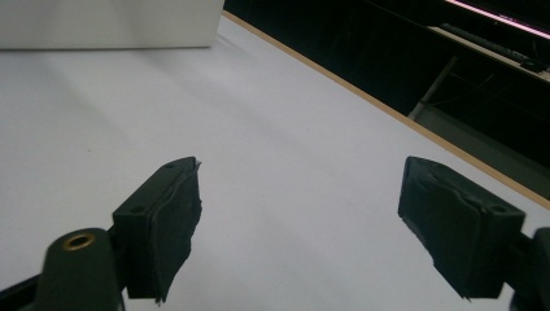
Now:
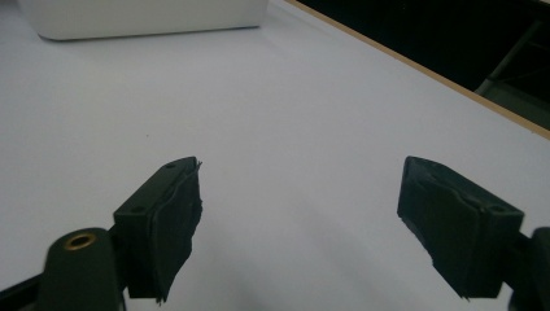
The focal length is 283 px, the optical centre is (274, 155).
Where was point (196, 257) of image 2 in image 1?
hidden
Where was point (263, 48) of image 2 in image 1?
[213, 67]
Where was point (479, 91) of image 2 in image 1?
[412, 115]
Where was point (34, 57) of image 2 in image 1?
out of view
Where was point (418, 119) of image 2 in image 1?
[353, 137]
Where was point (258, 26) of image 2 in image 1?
[209, 46]
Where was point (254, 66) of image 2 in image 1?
[203, 84]
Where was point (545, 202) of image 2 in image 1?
hidden
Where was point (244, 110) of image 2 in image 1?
[191, 126]
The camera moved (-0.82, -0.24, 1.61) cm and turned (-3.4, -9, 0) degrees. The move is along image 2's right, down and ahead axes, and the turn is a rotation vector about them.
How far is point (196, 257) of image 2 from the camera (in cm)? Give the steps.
In image 1: hidden, so can't triangulate
Estimated depth ≈ 14.4 cm
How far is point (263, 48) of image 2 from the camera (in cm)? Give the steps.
In image 1: (213, 67)
Lens distortion: small
Without the rotation = (213, 67) rotated by (3.4, 9, 0) degrees = (258, 50)
Parallax in x = 258 - 263 = -5 px, too small to triangulate
Estimated depth ≈ 35.2 cm
